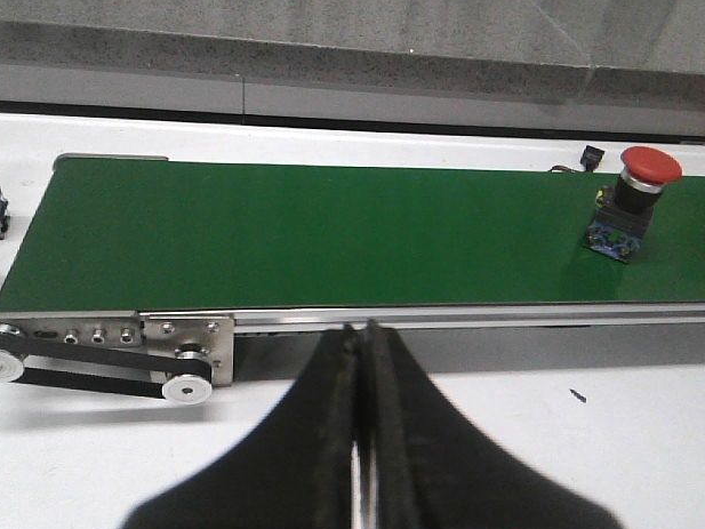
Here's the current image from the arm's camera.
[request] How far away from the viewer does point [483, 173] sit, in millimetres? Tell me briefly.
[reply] Measured from the camera, point [483, 173] is 477 millimetres away.
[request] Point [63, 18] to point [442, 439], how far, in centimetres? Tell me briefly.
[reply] Point [442, 439] lies at a distance from point [63, 18] of about 58.5 centimetres.
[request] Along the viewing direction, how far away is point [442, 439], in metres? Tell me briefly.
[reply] Along the camera's viewing axis, point [442, 439] is 0.072 metres out.
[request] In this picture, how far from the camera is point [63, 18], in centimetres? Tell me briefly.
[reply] The z-distance from the camera to point [63, 18] is 52.1 centimetres.
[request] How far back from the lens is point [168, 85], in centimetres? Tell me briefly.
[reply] Along the camera's viewing axis, point [168, 85] is 57.5 centimetres out.
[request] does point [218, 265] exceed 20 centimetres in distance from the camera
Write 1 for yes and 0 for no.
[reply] 1
